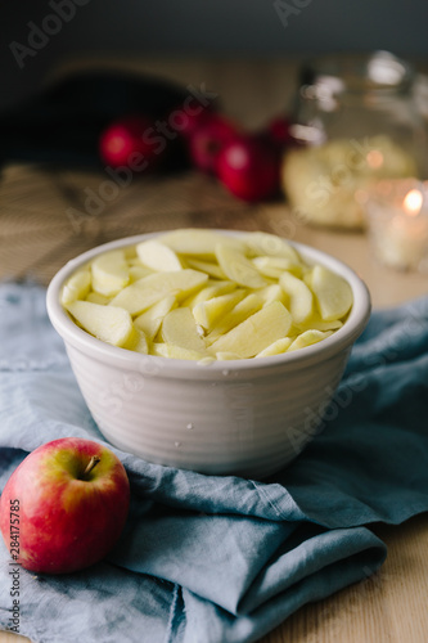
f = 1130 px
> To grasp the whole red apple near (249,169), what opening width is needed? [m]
About 0.064 metres.
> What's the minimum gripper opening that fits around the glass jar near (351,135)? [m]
It measures about 0.133 metres.
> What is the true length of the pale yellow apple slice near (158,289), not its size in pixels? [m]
Maybe 0.065 metres.
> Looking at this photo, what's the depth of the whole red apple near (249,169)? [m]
1.089 metres.
